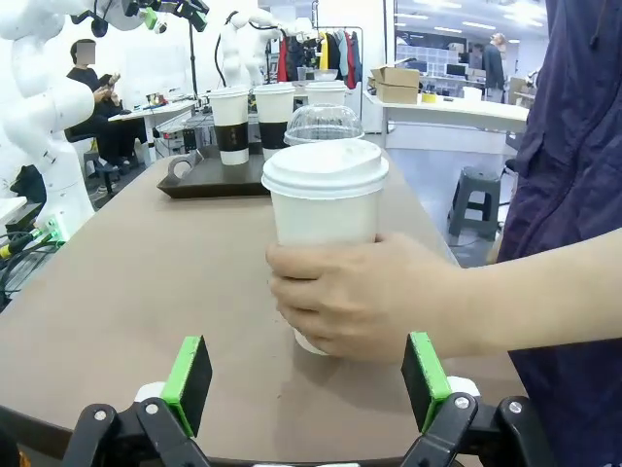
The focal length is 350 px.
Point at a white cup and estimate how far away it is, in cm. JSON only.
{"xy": [325, 185], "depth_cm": 20.5}
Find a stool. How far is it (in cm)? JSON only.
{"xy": [473, 180], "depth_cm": 206.1}
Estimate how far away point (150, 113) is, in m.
2.036
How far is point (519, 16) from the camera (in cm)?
437.0
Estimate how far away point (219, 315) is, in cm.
34.3
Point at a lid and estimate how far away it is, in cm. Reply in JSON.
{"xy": [342, 169], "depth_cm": 20.6}
